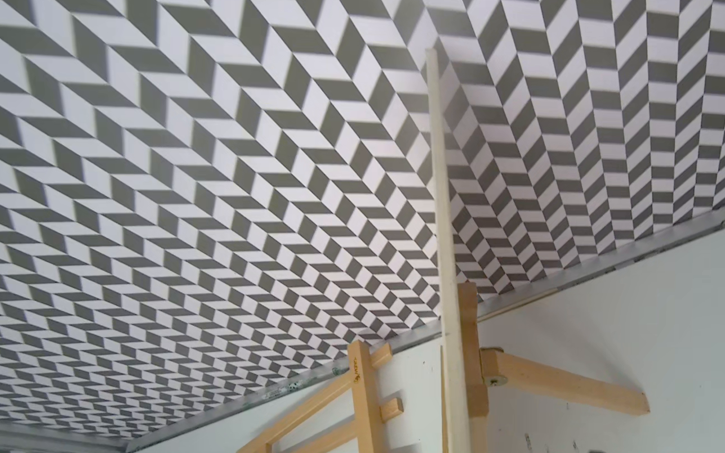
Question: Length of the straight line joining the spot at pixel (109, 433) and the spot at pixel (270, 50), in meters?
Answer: about 0.799 m

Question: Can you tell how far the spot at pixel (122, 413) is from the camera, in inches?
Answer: about 28.3 in

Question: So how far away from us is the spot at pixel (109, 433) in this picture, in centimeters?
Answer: about 78.5 cm

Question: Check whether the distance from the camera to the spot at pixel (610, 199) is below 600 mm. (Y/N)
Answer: Y

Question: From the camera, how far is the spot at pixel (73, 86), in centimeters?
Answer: about 30.9 cm

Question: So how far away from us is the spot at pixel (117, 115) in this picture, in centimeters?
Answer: about 32.3 cm

